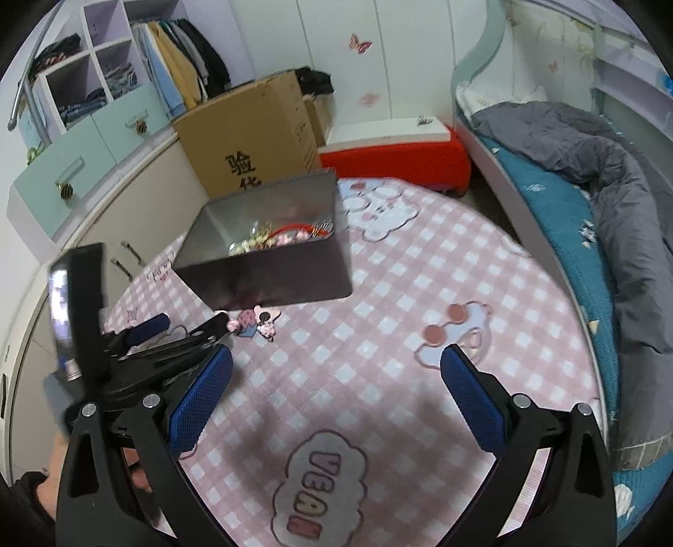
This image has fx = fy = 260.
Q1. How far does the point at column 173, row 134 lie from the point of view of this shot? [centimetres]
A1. 81.8 cm, roughly.

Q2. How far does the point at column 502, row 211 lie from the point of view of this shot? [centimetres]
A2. 116.9 cm, roughly.

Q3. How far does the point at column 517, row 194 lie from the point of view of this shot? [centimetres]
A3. 70.3 cm, roughly.

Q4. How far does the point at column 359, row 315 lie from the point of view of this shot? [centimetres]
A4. 20.1 cm, roughly.

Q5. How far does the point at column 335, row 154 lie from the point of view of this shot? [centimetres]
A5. 117.4 cm, roughly.

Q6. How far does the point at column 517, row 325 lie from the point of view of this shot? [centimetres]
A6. 16.1 cm, roughly.

